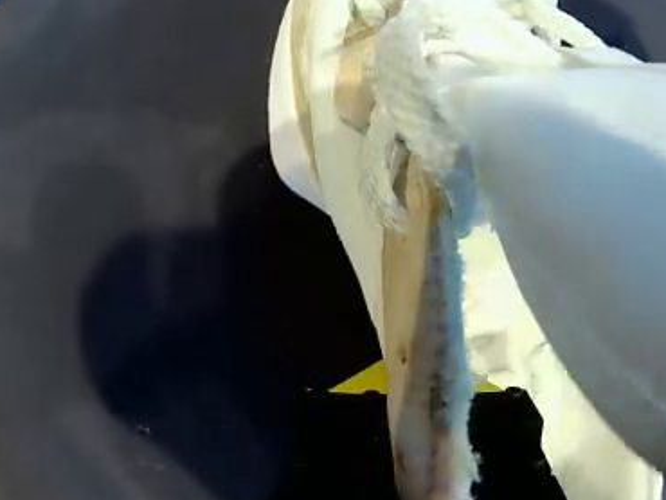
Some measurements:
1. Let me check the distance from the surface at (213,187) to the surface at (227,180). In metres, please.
0.007
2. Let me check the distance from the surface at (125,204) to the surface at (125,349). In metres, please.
0.066
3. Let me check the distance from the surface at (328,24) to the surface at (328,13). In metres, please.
0.004
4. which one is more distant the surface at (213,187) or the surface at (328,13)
surface at (213,187)
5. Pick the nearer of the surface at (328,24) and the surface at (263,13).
surface at (328,24)
